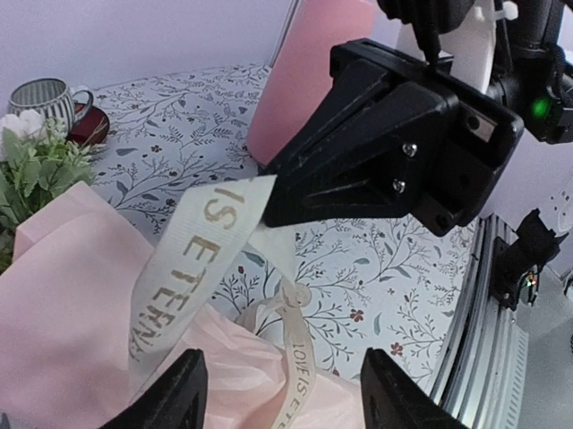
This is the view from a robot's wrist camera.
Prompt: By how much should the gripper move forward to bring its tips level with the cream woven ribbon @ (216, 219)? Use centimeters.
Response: 1.4

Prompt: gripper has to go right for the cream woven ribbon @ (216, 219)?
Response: No.

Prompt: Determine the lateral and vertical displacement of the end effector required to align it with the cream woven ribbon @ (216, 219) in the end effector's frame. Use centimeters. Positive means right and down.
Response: -2.0, -4.8

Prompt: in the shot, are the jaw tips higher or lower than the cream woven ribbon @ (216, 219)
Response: Lower.

